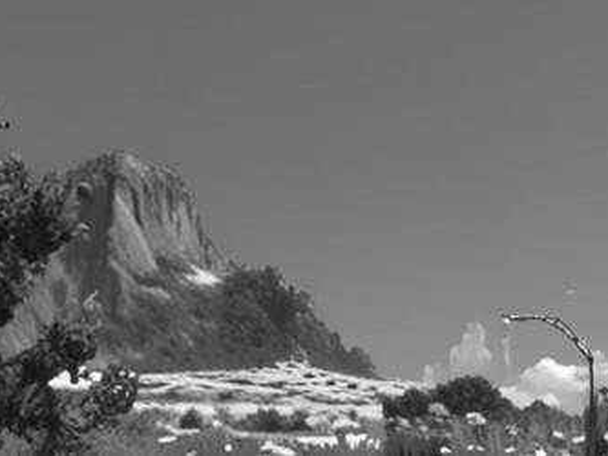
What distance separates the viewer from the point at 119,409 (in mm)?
9040

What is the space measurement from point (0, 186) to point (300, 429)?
1710 centimetres

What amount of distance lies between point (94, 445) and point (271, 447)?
164 centimetres

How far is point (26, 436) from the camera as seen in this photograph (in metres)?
8.76

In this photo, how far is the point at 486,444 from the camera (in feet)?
29.2

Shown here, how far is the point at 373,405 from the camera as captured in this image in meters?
46.3

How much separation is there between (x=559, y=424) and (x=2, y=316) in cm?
557

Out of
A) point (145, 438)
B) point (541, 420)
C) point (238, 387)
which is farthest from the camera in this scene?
point (238, 387)

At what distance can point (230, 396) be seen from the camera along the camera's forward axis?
53.6 m

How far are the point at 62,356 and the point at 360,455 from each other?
2.92m

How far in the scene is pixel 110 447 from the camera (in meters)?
11.7

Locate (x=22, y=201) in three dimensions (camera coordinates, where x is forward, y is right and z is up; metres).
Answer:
(8.29, -1.96, 0.18)

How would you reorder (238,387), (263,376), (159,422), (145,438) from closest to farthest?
(145,438), (159,422), (238,387), (263,376)

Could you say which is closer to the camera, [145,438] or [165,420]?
[145,438]

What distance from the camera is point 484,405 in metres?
33.4

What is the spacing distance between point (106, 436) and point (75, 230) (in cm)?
436

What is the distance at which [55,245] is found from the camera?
8.68 metres

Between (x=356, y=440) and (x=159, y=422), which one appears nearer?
(x=356, y=440)

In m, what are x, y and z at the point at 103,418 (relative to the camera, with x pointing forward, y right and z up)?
(8.91, -1.51, -1.43)

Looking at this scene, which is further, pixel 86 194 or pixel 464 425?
pixel 464 425

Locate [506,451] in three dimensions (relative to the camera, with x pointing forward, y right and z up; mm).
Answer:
(8673, 1472, -1626)

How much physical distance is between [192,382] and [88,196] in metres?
53.0

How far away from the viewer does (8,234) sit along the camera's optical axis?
8322 millimetres
